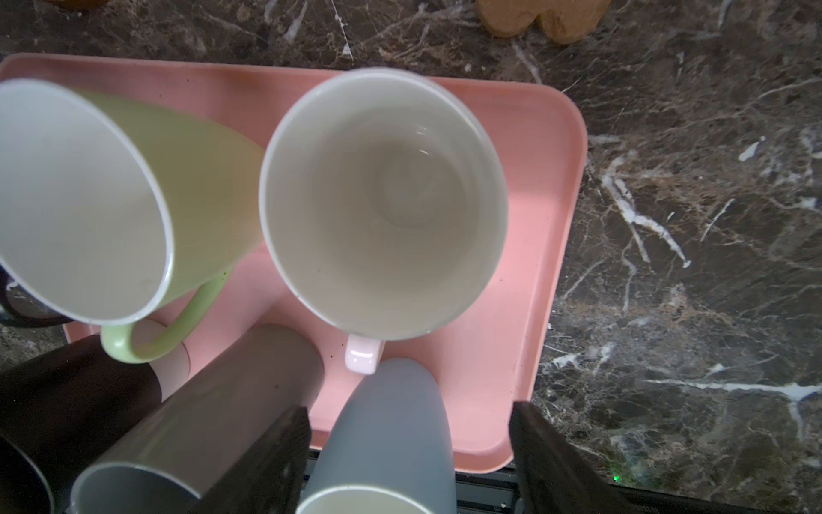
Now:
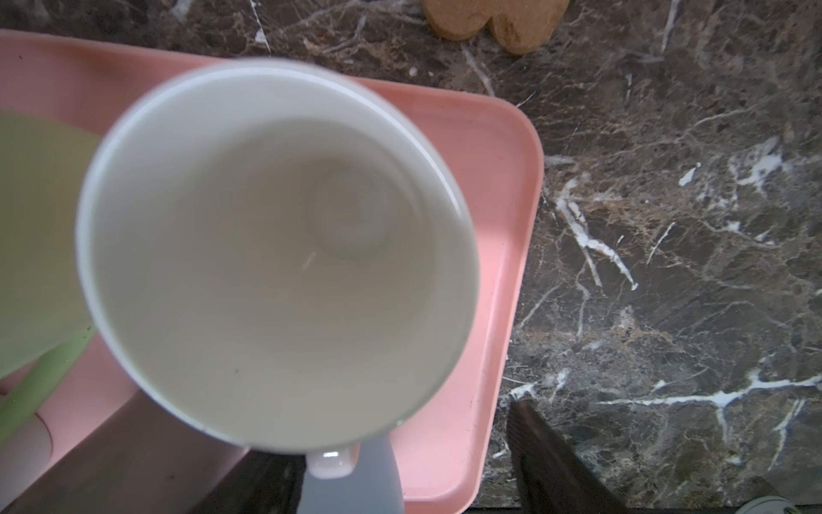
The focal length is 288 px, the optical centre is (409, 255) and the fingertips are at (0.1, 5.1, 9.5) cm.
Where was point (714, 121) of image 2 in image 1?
[782, 92]
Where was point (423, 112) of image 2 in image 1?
[475, 100]
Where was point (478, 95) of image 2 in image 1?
[525, 83]
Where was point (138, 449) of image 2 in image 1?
[255, 363]
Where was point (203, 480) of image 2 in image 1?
[297, 393]
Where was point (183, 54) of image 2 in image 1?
[292, 68]
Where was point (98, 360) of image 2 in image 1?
[228, 301]
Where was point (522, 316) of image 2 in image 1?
[566, 288]
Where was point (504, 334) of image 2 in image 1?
[546, 304]
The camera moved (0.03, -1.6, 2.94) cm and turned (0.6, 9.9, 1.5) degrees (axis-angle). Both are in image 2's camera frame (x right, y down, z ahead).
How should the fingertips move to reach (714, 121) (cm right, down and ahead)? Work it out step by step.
Match in image 1: (782, 92)
Lens distortion: small
With the camera's turn undone = (782, 92) rotated by (-0.6, -9.9, -1.5) degrees = (668, 116)
Shift in x = 668 − 714 = -46 px
Pixels from centre = 668 − 409 = 259 px
Depth = (focal length × move right − pixels from centre × move ahead) ÷ shift = (288 × 0.03 − 259 × 2.94) ÷ (-46) = (8.64 − 761.46) ÷ (-46) = -752.82 ÷ (-46) = 16.4 cm
Right of the camera ≈ 17.4 cm
Down from the camera ≈ -7.1 cm
Offset = (right, down, depth) − fingertips = (17.4, -7.1, 16.4) − (0.1, 5.1, 9.5) = (17.3, -12.2, 6.9) cm
Would the fingertips close on that exact spot? no
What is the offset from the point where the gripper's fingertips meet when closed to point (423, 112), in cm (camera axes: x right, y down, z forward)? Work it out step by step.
Match in image 1: (475, 100)
Lens distortion: small
With the camera's turn undone = (475, 100) rotated by (-0.6, -9.9, -1.5) degrees = (420, 106)
Shift in y = 106 − 112 = -6 px, too small to triangulate
Depth by eye ≈ 14.4 cm
Right of the camera ≈ 0.7 cm
Down from the camera ≈ -6.7 cm
Offset = (right, down, depth) − fingertips = (0.7, -6.7, 14.4) − (0.1, 5.1, 9.5) = (0.6, -11.8, 4.9) cm
Would the fingertips close on that exact spot? no
